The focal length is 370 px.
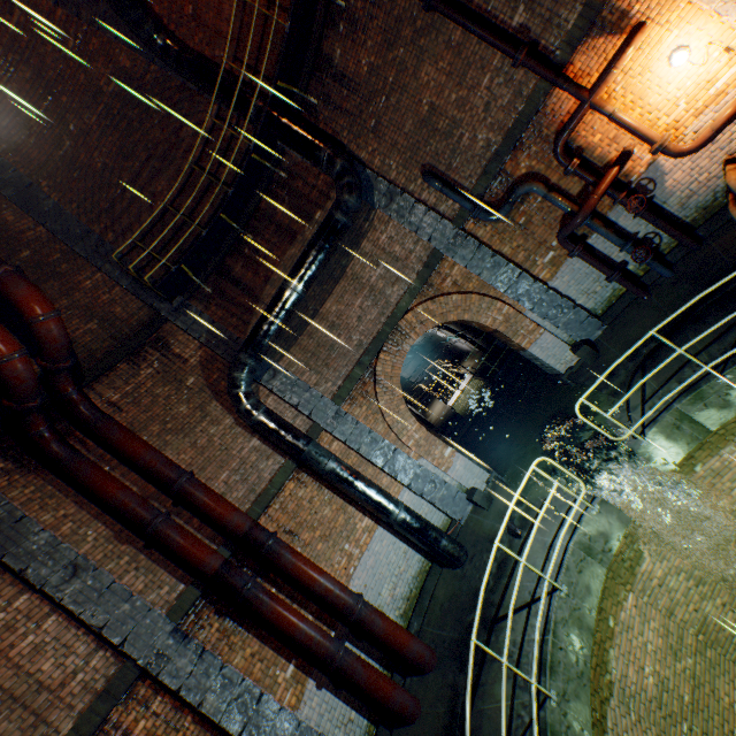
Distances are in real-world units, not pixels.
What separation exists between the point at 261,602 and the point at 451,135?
34.0 feet

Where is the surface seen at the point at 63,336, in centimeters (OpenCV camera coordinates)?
(-558, -58, 675)

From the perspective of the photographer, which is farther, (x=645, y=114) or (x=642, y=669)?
(x=645, y=114)

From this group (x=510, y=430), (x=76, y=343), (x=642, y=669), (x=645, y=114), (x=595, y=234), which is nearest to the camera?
(x=642, y=669)

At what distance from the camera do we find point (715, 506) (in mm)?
6453

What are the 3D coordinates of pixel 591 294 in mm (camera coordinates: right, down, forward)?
(5337, -1743, 8781)

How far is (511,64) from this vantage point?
22.4 ft

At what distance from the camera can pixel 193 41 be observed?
891 centimetres

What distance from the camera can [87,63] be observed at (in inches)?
348

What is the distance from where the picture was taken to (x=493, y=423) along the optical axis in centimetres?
1363

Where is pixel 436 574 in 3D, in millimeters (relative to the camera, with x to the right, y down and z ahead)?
(1601, 4829, 8609)

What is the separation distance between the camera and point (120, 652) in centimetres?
571

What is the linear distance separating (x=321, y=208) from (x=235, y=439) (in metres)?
6.38

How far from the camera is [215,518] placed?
727 centimetres

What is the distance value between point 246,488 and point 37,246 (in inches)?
309

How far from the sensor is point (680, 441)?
609cm

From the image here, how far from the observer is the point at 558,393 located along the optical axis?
10109 millimetres

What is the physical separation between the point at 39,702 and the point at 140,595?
164cm

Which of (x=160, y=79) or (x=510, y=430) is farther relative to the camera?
(x=510, y=430)

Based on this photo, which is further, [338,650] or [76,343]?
[76,343]

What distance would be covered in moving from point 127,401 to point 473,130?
392 inches

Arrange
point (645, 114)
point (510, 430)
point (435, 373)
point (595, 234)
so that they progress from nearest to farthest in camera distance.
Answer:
1. point (645, 114)
2. point (595, 234)
3. point (510, 430)
4. point (435, 373)

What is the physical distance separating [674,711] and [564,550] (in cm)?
273
